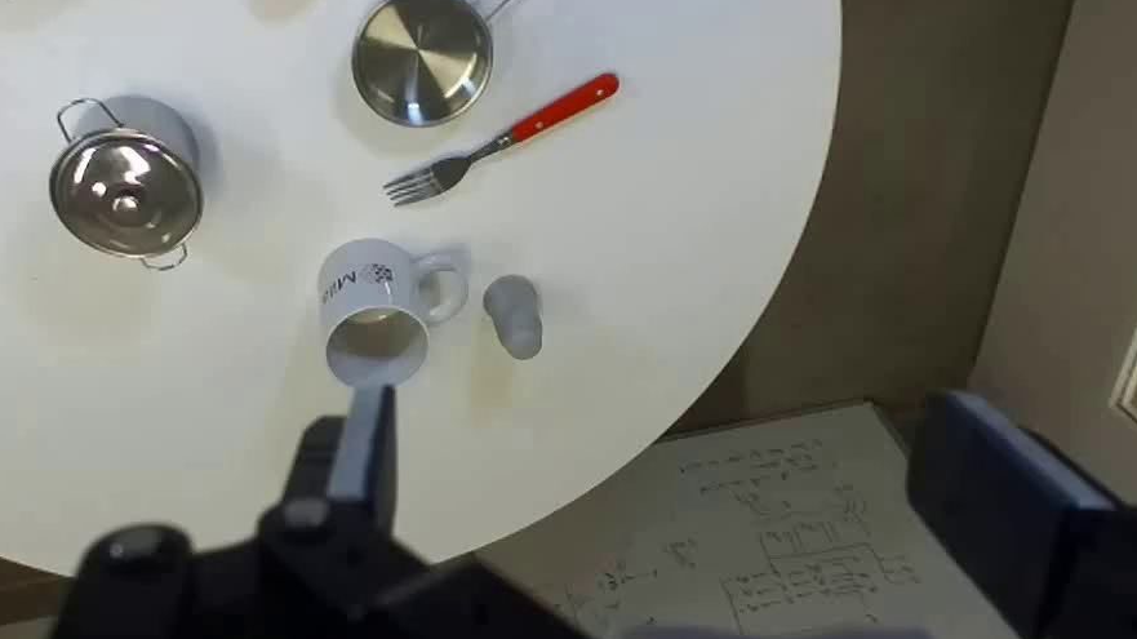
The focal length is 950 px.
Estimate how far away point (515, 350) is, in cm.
74.9
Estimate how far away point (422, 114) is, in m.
0.660
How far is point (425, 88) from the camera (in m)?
0.652
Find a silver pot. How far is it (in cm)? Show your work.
Position in the image: (124, 187)
Edge pixels: (118, 256), (138, 97)
Size in the image = √((138 - 118)² + (256 - 97)²) = 160 px
Real size ≈ 11.2 cm
Distance = focal length · real size / size in the image = 950 · 11.2 / 160 = 66.5 cm
